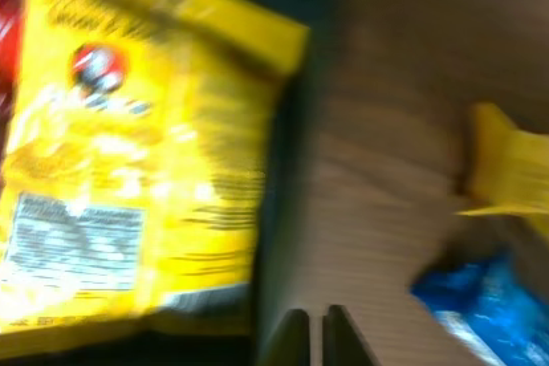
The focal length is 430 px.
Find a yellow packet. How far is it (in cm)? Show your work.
Location: (158, 59)
Edges: (6, 151), (260, 198)
Apparent size = √((260 - 6)² + (198 - 151)²) = 258 px
Real size ≈ 9.3 cm
Depth = focal length · real size / apparent size = 430 · 9.3 / 258 = 15.5 cm
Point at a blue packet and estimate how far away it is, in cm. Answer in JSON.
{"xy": [515, 333], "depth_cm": 20.1}
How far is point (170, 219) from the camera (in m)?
0.161
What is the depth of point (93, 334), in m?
0.164
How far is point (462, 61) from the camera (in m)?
0.242
